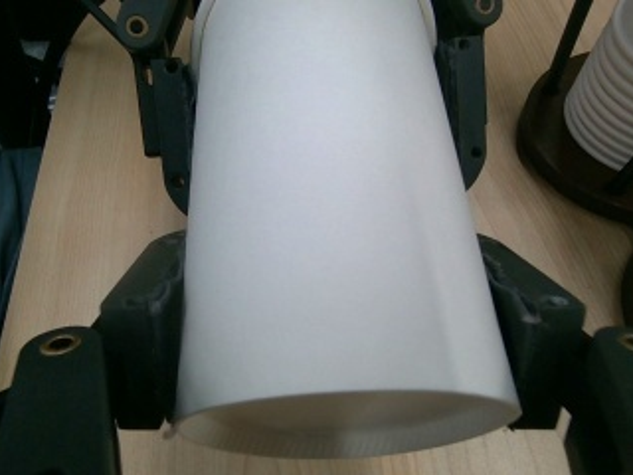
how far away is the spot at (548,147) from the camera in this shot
Approx. 0.215 meters
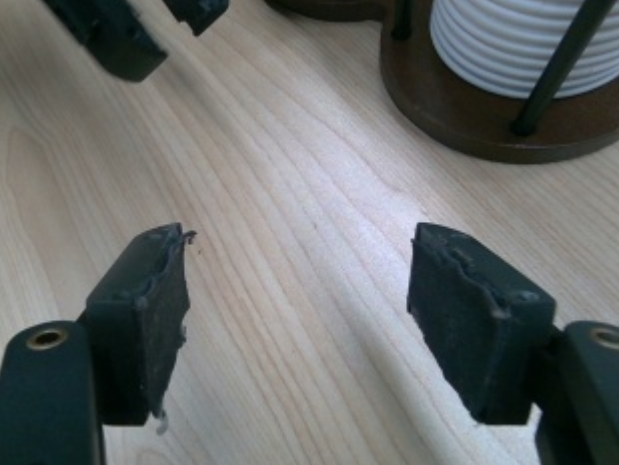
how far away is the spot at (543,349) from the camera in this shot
Approx. 0.073 meters
